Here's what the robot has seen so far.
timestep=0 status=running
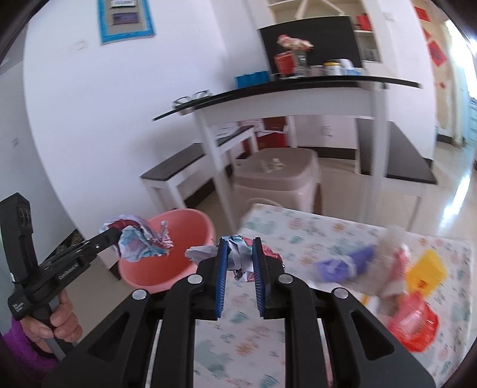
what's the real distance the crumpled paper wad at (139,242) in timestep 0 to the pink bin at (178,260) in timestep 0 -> 29.0 cm
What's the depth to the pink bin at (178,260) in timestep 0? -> 46.1 cm
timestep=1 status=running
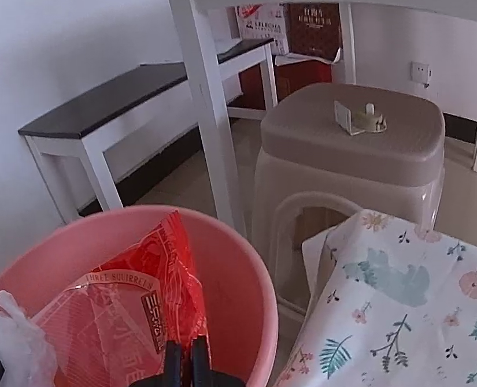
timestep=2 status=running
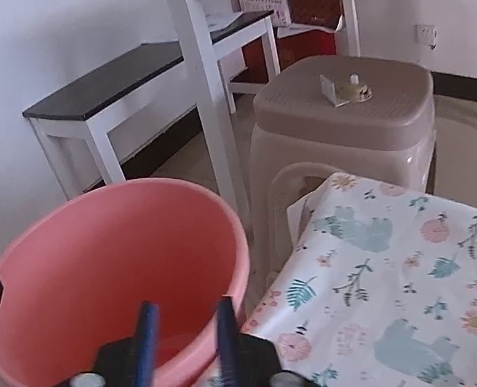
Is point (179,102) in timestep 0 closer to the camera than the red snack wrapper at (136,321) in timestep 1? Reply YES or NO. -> NO
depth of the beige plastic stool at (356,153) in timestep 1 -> 43.7 cm
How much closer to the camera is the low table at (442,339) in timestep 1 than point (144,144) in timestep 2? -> 117.0 cm
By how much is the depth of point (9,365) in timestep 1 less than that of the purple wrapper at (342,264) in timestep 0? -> 9.3 cm
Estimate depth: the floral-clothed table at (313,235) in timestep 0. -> 30.8 cm
